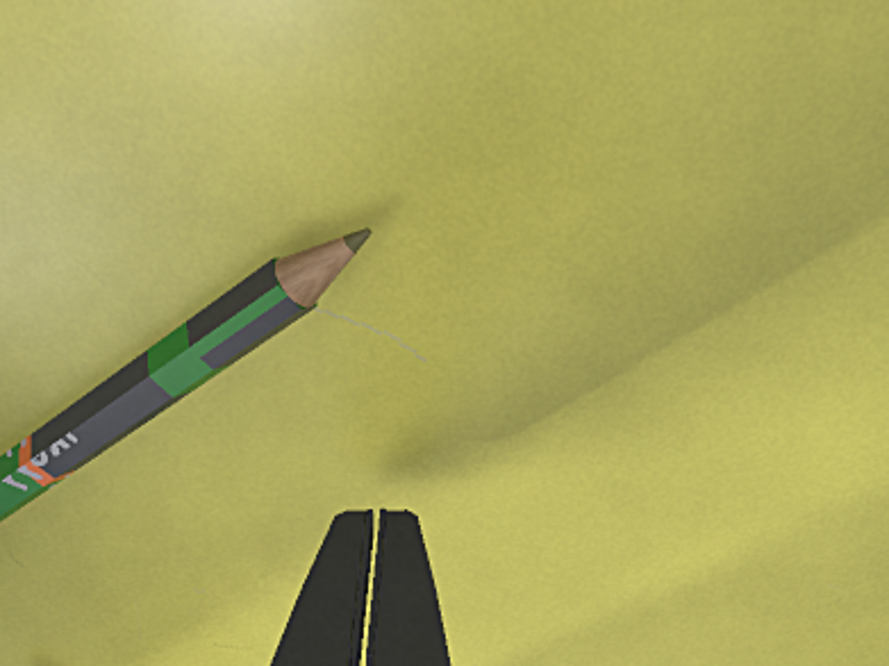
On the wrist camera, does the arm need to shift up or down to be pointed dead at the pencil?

Up in the wrist-cam view.

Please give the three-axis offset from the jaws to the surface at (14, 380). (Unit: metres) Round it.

The fingertips need to go 0.05 m left, 0.02 m up and 0.01 m forward.

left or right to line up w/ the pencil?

Pretty sure it's left.

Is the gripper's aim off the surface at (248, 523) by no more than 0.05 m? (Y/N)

Y

